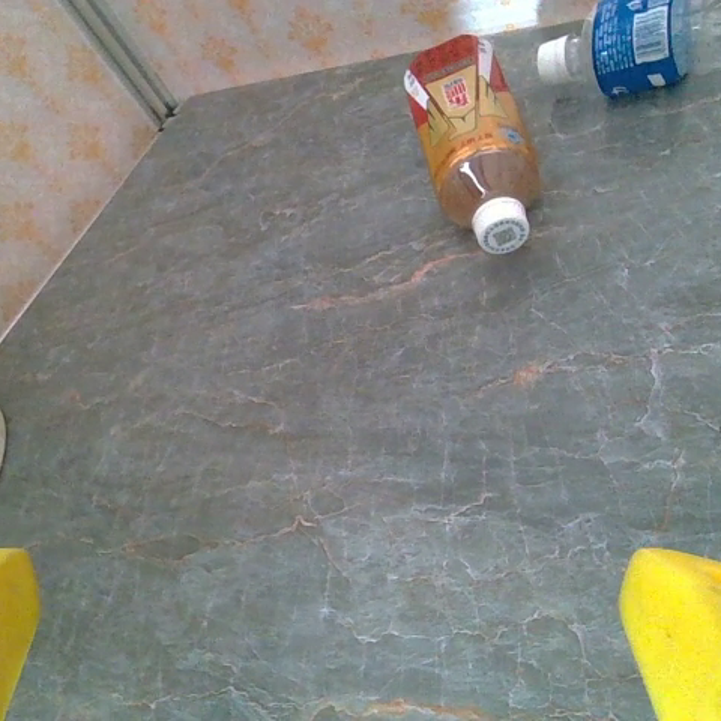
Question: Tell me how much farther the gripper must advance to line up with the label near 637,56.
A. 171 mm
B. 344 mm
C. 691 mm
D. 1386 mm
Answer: B.

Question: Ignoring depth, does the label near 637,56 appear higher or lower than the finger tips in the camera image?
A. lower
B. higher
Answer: B.

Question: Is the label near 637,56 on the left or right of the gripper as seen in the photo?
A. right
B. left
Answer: A.

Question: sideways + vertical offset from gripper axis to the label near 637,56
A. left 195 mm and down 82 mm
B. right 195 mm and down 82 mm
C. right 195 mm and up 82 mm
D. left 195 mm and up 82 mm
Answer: C.

